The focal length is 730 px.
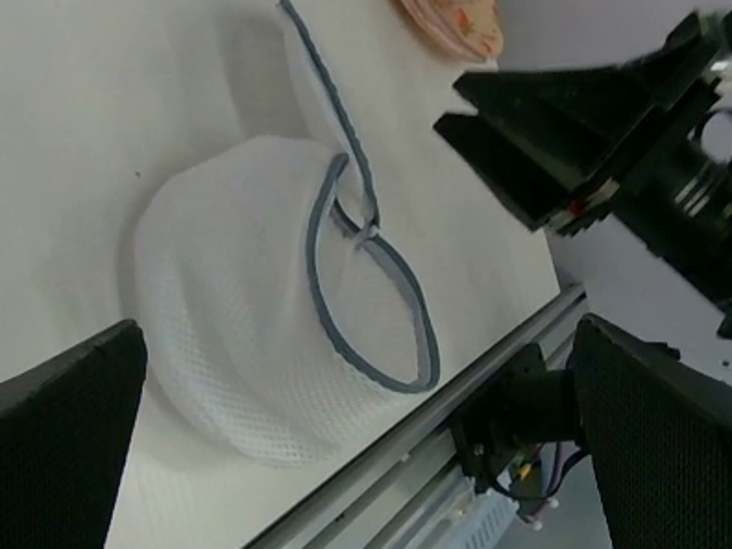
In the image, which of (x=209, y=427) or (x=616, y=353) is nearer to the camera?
(x=616, y=353)

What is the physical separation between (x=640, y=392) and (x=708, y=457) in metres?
0.023

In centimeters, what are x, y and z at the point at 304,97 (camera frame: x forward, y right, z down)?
(48.6, -4.2, -12.1)

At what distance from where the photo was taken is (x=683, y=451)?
99 mm

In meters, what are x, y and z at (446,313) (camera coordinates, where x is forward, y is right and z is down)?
(0.623, 0.069, 0.032)

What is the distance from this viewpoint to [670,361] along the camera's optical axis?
0.116m

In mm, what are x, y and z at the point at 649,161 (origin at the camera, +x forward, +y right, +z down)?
(335, 132, -53)

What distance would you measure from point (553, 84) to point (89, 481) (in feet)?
0.954

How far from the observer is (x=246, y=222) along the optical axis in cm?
34.1

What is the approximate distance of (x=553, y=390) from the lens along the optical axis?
61.6cm

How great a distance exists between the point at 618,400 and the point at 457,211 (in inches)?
22.02

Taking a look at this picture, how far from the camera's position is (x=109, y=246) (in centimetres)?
35.7

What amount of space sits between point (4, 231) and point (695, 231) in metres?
0.323

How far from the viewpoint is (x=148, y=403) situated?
36.1cm

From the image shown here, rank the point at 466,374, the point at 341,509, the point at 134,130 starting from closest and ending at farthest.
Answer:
the point at 134,130 → the point at 341,509 → the point at 466,374

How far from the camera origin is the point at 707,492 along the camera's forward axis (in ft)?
0.301

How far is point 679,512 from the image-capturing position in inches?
3.94

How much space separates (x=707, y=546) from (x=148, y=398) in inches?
12.18

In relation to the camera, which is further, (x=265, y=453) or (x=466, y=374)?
(x=466, y=374)

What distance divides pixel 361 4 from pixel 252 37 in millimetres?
159

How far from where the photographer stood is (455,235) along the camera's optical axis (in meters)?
0.666

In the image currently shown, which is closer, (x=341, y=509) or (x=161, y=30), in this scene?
(x=161, y=30)

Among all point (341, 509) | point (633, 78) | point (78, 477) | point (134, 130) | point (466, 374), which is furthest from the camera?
point (466, 374)
